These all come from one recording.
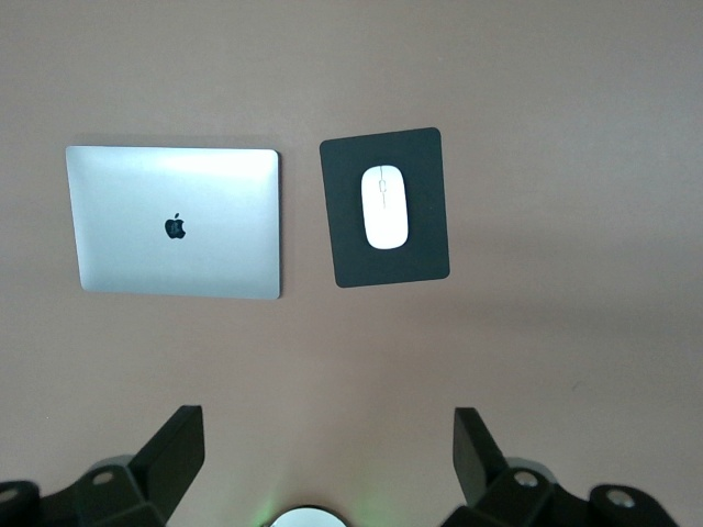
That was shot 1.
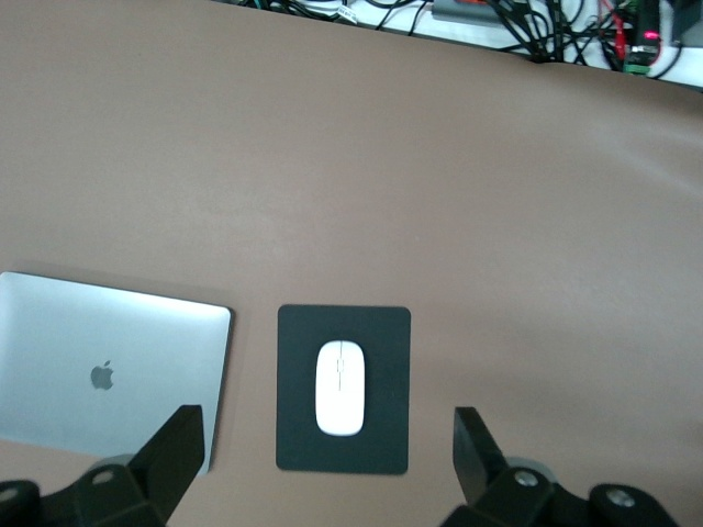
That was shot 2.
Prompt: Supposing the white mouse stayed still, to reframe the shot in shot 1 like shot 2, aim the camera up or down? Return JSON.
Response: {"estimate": "up"}

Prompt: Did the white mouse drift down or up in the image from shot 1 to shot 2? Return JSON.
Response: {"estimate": "down"}

